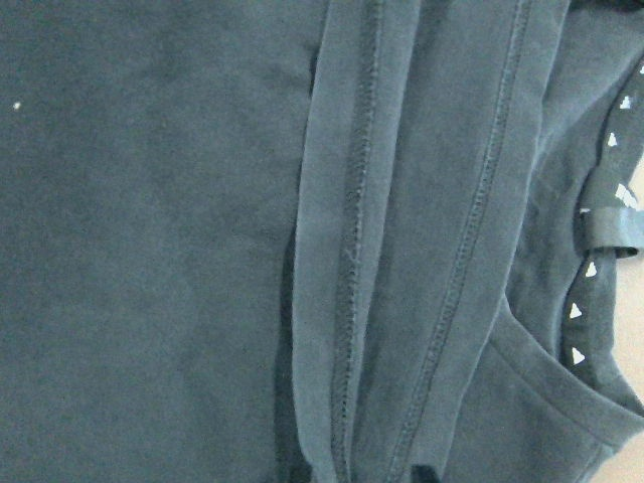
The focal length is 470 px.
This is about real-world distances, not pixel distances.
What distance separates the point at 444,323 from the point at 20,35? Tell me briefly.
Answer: Somewhere around 17.6 cm.
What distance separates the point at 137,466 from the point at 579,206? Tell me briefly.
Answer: Somewhere around 19.9 cm.
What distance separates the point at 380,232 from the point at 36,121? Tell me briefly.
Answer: Somewhere around 12.1 cm.
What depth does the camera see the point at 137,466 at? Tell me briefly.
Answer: That's 15.4 cm.
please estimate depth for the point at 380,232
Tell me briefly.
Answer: Roughly 17.2 cm from the viewpoint.
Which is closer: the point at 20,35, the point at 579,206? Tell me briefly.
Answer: Pretty sure it's the point at 20,35.
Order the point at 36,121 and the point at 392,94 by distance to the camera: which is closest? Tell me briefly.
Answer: Pretty sure it's the point at 36,121.
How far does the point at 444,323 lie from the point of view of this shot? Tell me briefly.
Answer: Approximately 17.9 cm.
